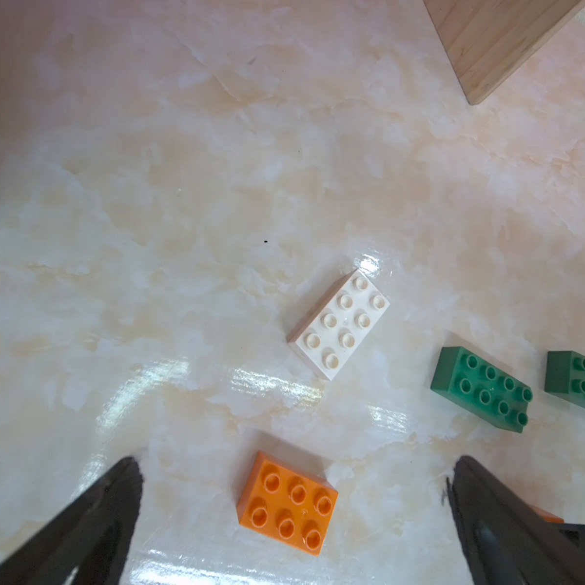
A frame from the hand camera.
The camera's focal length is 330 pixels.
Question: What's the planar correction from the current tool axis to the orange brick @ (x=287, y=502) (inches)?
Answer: left by 0.3 inches, then down by 3.6 inches

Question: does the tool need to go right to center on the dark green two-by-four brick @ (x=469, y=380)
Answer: yes

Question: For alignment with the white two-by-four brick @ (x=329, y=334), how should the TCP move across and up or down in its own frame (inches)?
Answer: right by 0.7 inches, then down by 1.1 inches

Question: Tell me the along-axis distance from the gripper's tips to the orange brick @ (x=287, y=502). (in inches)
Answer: approx. 1.9 inches

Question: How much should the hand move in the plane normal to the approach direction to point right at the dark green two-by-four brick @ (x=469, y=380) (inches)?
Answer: right by 4.4 inches, then down by 2.5 inches

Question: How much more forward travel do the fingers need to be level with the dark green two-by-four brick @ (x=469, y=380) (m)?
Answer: approx. 0.105 metres

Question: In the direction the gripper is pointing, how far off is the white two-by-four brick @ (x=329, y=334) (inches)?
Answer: approx. 4.2 inches

